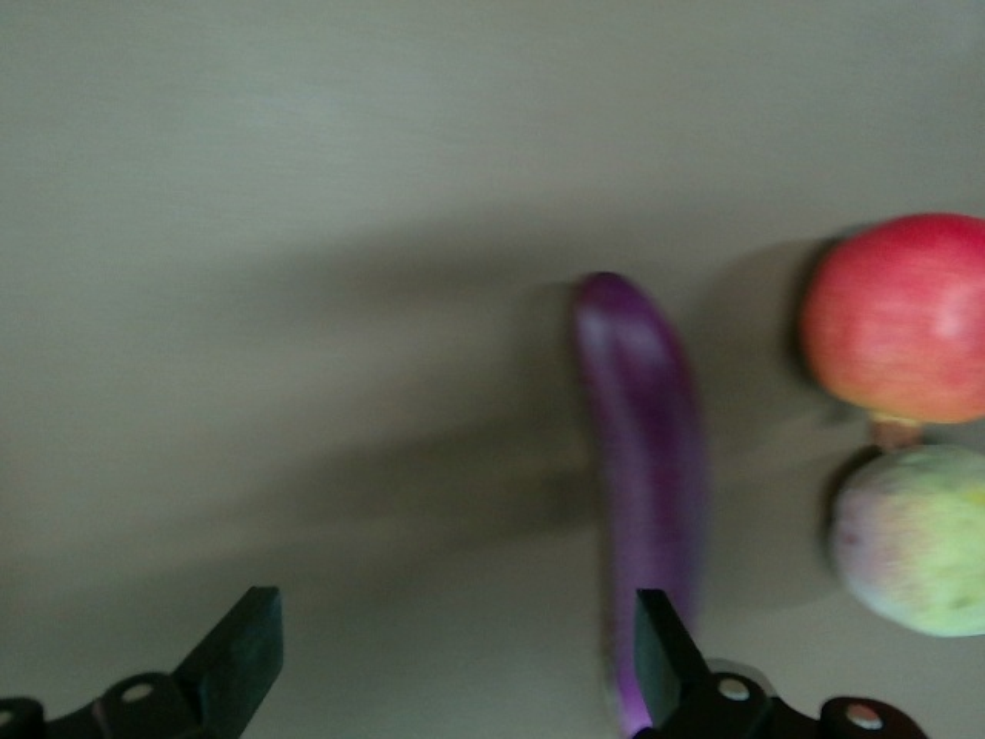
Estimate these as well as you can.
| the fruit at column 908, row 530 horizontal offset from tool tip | Right: 18.2 cm. |
